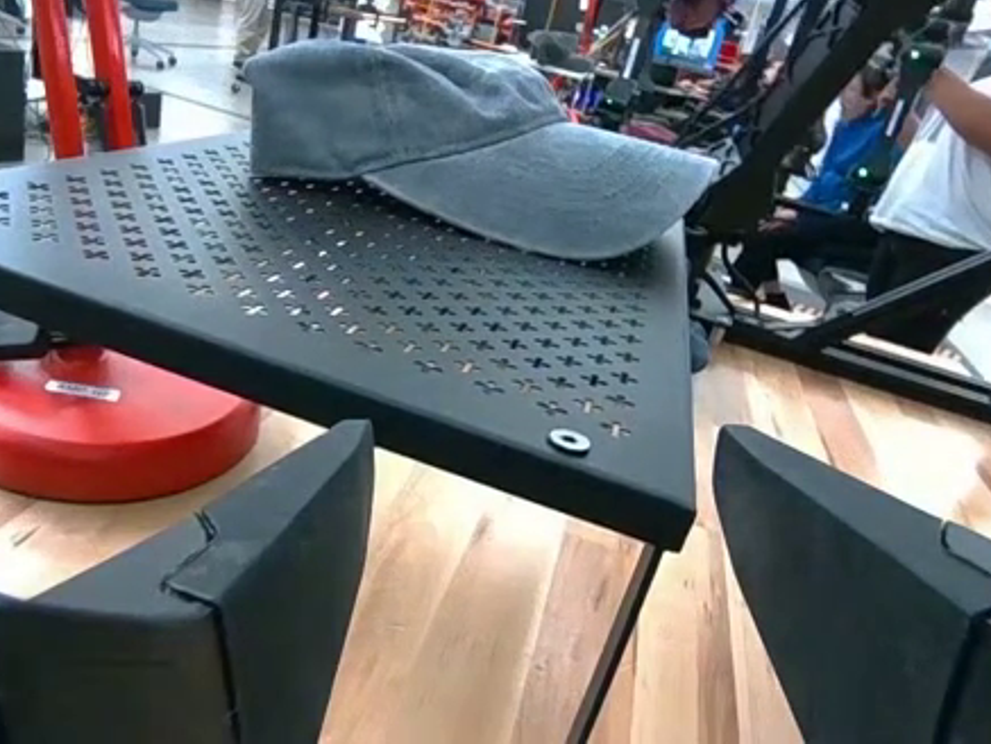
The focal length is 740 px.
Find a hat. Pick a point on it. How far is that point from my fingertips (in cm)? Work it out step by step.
Where the fingertips would meet: pixel (549, 471), depth ~ 11.0 cm
Hat: pixel (434, 121), depth ~ 30.4 cm
Forward = object depth - fingertip depth = 30.4 - 11.0 = 19.4 cm
Right of the fingertips ~ -3.0 cm
Down from the fingertips ~ -11.1 cm
Distance = sqrt(forward**2 + right**2 + down**2) = sqrt(19.4**2 + (-3.0)**2 + (-11.1)**2) = 22.6 cm
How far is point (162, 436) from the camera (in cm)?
36.3
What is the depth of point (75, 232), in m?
0.202
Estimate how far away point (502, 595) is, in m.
0.356
